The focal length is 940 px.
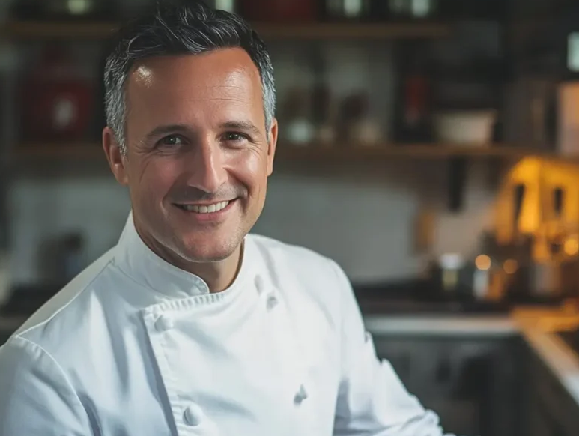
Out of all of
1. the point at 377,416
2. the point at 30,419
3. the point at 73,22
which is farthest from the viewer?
the point at 73,22

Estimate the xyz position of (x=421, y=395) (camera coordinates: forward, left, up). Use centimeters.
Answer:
(343, -48, -65)

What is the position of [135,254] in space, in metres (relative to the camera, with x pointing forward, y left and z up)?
(1.33, 0.22, -0.05)

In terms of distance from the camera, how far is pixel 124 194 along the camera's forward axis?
4043 mm

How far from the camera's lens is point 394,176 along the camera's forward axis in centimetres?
404

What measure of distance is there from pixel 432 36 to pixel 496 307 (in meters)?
1.08

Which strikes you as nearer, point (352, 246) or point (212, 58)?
point (212, 58)

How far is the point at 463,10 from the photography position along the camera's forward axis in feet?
12.8

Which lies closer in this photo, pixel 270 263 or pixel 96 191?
pixel 270 263

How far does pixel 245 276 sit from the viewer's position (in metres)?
1.43

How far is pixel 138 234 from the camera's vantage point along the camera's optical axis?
134 centimetres

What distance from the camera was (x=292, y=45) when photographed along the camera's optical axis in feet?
13.1

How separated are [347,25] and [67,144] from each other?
1.20 meters

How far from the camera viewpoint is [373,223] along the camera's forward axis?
408 centimetres

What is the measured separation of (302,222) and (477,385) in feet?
3.56

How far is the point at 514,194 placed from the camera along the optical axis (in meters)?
3.98

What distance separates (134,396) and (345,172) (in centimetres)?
287

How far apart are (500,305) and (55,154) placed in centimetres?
184

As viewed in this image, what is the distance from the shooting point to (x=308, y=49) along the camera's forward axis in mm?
3999

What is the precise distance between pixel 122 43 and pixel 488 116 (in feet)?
8.87

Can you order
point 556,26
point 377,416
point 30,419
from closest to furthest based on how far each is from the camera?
1. point 30,419
2. point 377,416
3. point 556,26

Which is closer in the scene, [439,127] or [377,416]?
[377,416]

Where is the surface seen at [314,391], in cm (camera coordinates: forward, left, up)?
(145, -4, -27)
